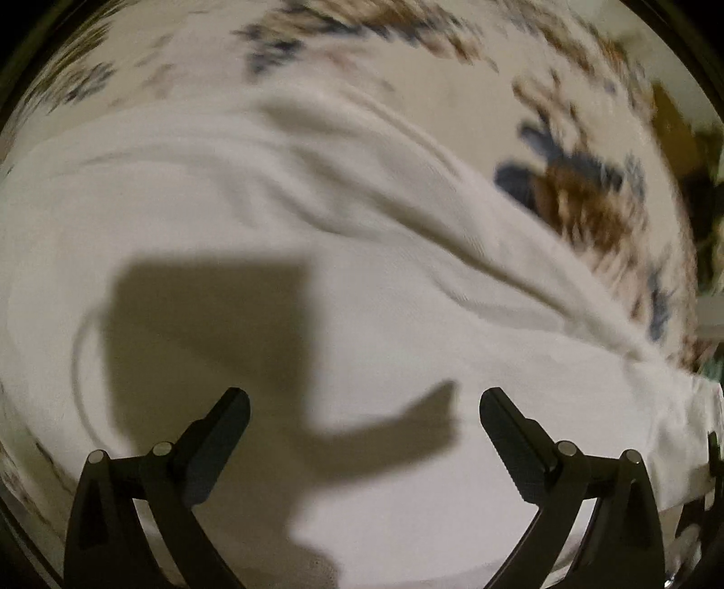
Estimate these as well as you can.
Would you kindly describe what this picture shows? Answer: A rumpled white cloth lies on a cream fabric with a blue and brown floral pattern, with two black gripper fingers and their shadow in the foreground.
How far is it from the point at (344, 236) over to the patterned bedspread at (584, 195)? Answer: 18.6 centimeters
Work out which of the point at (344, 236) and the patterned bedspread at (584, 195) is closer to the camera. Answer: the point at (344, 236)
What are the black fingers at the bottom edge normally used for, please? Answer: Gripping and picking up objects
Between point (208, 170) and point (262, 500), how far is it? Answer: 16.7 centimeters
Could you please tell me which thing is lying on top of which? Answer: White cloth on floral-patterned fabric
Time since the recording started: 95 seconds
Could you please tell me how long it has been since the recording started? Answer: It has been 95 seconds since the recording started.
